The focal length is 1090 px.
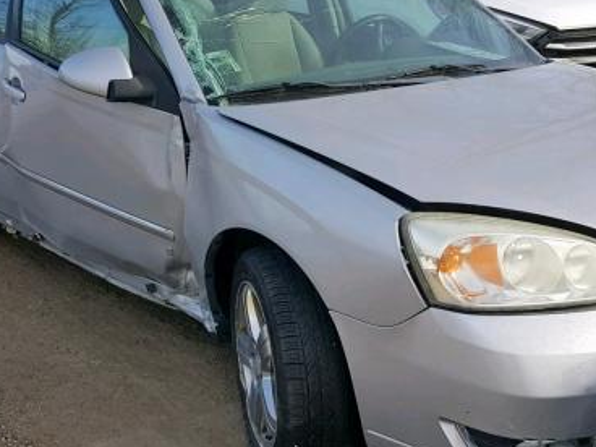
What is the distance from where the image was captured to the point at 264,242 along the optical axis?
3.22 metres

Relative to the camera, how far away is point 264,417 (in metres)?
3.27

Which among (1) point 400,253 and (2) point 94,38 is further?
(2) point 94,38

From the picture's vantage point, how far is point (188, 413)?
12.3 ft

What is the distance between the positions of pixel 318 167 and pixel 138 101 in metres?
0.89

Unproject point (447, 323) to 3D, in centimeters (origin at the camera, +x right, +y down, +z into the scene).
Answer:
(37, 24, 264)

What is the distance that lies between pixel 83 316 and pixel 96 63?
1354 mm

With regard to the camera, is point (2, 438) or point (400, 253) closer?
point (400, 253)

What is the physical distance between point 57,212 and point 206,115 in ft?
3.71

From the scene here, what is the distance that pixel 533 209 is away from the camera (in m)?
2.74

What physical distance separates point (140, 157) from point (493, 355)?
5.30ft

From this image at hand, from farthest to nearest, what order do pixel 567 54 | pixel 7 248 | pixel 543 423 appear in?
pixel 567 54, pixel 7 248, pixel 543 423

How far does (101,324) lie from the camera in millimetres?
4518

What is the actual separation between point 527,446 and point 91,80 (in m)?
1.89

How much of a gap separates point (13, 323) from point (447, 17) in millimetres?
2179

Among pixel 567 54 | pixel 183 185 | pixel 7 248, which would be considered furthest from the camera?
pixel 567 54

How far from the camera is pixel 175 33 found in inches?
144

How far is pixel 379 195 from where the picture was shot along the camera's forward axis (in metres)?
2.83

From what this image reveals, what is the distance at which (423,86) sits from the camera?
3645 millimetres

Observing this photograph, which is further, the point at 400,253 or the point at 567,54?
the point at 567,54

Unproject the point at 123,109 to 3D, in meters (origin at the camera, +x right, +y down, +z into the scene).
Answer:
(-0.60, -0.39, 3.76)

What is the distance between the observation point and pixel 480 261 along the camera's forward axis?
2.69 meters

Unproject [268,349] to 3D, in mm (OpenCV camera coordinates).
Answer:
(-88, 372, 3222)
